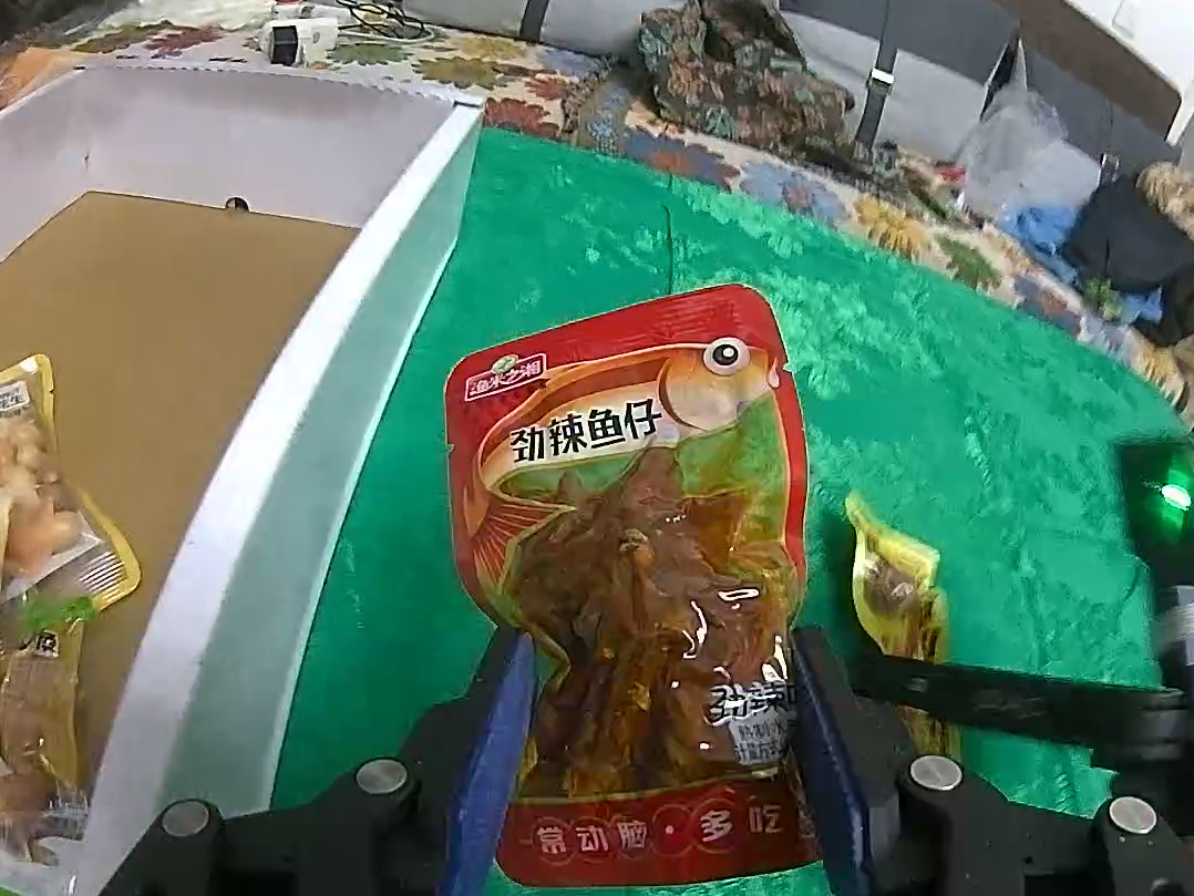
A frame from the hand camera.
Is the red fish snack pouch small enough across to fit a 3cm opening?
No.
What's the depth of the red fish snack pouch in this frame?
13.4cm.
What distance is the yellow snack packet located at x=901, y=606 from the camera at?
30.9cm.
